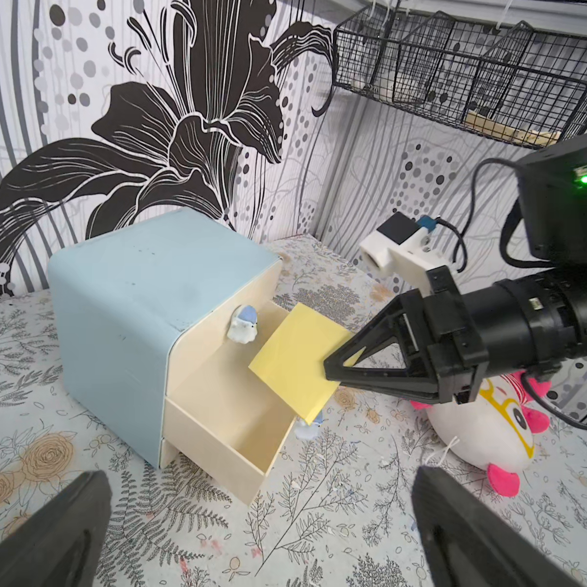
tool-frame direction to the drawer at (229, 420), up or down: Down.
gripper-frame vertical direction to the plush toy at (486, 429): Down.
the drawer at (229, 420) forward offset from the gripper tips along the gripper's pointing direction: 167 millimetres.
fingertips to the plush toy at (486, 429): 382 millimetres.
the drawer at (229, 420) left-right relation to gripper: Left.
